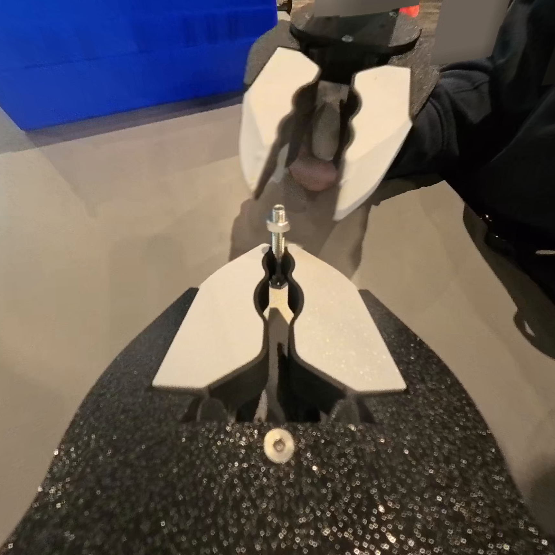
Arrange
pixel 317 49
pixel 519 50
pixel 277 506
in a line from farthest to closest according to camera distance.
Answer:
pixel 519 50 → pixel 317 49 → pixel 277 506

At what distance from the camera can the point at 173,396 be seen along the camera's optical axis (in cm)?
6.4

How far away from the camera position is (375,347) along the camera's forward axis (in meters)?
0.075

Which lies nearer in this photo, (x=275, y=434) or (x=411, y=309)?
(x=275, y=434)

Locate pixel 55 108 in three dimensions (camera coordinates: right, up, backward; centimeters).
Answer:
(-21.9, 16.7, -24.6)

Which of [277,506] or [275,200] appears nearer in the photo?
[277,506]

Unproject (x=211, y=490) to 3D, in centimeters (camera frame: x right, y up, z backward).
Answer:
(-1.1, -3.6, -4.6)

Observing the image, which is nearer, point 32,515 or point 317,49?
point 32,515

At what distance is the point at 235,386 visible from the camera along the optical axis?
69mm

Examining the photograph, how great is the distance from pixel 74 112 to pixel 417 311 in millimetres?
370

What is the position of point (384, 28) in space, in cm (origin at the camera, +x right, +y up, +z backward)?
(6.0, 14.0, -13.8)

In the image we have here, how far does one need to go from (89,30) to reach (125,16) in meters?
0.032

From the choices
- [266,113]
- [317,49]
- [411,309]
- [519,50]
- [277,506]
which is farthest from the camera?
[519,50]

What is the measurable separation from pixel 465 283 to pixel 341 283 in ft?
0.515

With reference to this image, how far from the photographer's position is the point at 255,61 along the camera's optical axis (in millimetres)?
134

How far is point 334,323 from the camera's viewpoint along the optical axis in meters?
0.083

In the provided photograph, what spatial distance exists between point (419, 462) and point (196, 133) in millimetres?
314

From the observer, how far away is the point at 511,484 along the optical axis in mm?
51

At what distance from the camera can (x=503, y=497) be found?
49 mm

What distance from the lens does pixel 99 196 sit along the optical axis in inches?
8.56

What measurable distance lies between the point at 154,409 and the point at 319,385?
0.040 meters

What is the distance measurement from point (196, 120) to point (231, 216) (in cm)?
15.3

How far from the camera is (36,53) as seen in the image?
20.8 cm
